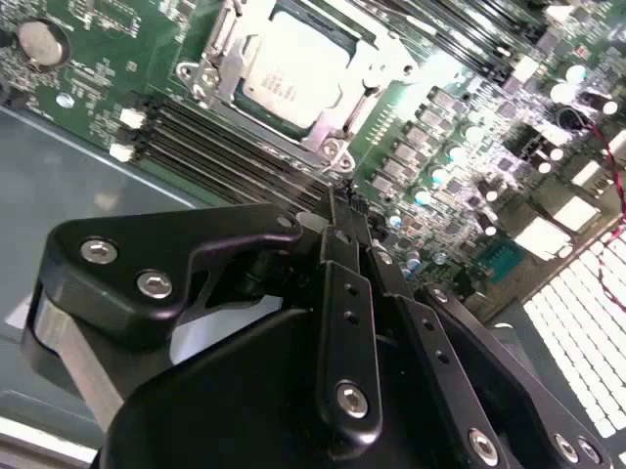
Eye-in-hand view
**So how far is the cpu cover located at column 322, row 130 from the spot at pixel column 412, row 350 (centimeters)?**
14.3 cm

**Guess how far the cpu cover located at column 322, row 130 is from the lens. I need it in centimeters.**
20.3 cm

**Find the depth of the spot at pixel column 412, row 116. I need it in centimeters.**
19.6 cm

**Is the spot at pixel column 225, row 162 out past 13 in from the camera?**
no

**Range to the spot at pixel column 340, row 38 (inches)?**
7.0 in

